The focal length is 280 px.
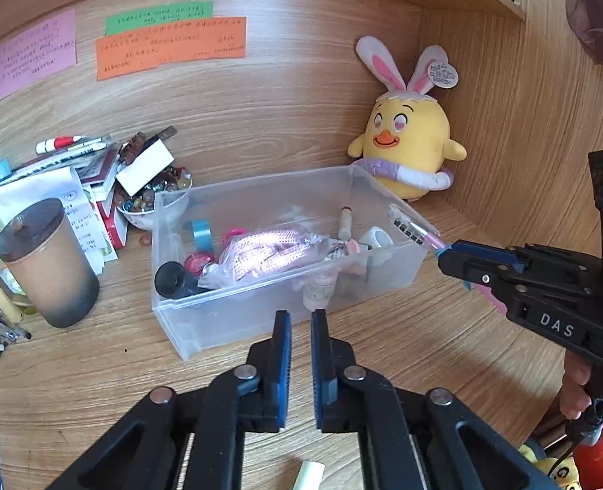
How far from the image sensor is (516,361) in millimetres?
209

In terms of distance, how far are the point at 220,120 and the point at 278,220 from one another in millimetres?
174

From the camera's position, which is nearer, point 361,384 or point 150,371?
point 361,384

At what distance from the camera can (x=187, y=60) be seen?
28.8 centimetres

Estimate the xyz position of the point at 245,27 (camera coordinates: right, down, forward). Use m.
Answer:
(-0.078, -0.299, 0.288)

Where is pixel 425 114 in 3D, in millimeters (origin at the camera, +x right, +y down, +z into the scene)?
(181, -191, 344)

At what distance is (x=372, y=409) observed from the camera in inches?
2.31

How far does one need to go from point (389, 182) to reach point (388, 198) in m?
0.092

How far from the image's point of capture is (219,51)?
297 mm

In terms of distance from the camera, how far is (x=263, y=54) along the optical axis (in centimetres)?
32.5

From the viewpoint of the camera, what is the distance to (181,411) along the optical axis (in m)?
0.063

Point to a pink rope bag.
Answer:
(268, 253)

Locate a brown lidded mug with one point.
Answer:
[50, 264]

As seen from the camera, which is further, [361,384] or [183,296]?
[183,296]

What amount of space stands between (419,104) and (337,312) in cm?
32.1

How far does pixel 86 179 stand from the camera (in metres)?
0.225

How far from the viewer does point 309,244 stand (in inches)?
7.63

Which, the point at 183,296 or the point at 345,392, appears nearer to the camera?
the point at 345,392

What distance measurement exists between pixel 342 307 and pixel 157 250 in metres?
0.180
